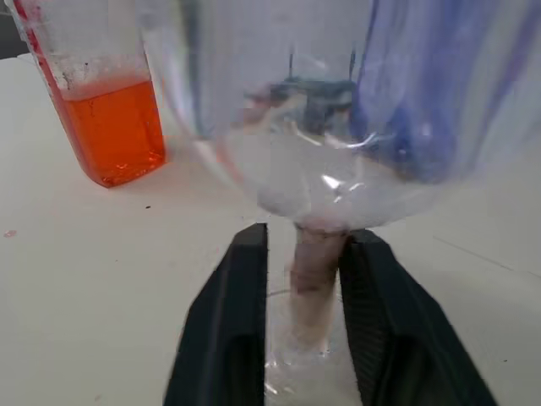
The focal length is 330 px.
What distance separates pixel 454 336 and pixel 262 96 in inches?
2.88

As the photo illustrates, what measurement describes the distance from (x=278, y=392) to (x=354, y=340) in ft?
0.154

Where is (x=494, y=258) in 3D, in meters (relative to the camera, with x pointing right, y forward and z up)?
(0.121, 0.175, -0.028)

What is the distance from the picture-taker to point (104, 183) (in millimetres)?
224

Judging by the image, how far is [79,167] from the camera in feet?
0.827

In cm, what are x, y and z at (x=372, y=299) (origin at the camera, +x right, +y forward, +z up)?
(2.1, 6.7, -1.9)

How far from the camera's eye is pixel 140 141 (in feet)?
0.746

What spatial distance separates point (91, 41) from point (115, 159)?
0.072m

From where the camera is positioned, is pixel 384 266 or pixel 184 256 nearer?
pixel 384 266

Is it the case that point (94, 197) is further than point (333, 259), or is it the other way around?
point (94, 197)

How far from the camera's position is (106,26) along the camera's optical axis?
0.187 metres

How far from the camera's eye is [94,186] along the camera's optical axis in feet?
0.763

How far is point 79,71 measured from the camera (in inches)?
7.40

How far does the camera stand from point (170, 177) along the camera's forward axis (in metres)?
0.240

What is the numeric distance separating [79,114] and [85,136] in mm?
14

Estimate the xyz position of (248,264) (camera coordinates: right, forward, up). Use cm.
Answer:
(-0.4, 7.3, -1.3)

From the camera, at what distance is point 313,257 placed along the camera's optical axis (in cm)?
8.4

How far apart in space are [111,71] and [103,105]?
0.021 meters

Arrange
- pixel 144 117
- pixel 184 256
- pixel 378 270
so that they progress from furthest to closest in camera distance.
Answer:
pixel 144 117, pixel 184 256, pixel 378 270

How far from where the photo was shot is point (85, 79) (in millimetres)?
192

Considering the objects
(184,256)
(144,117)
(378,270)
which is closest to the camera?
(378,270)

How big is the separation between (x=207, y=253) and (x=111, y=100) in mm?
115
